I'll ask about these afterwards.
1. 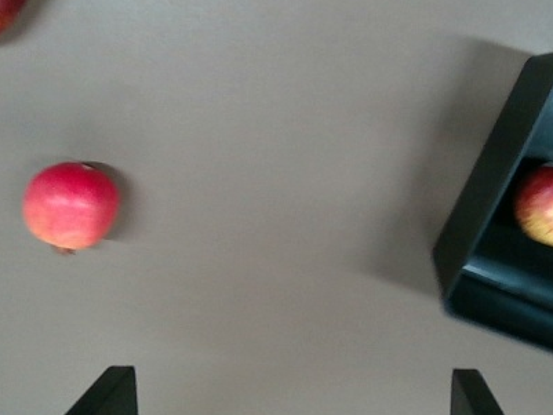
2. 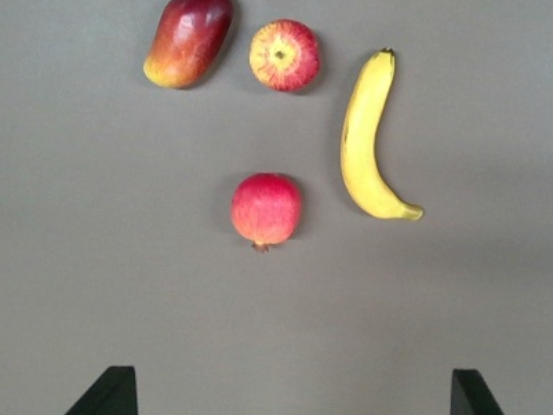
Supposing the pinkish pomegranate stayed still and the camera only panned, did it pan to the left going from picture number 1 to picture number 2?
yes
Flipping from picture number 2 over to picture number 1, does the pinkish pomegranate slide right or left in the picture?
left
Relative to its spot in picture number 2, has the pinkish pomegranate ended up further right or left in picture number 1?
left
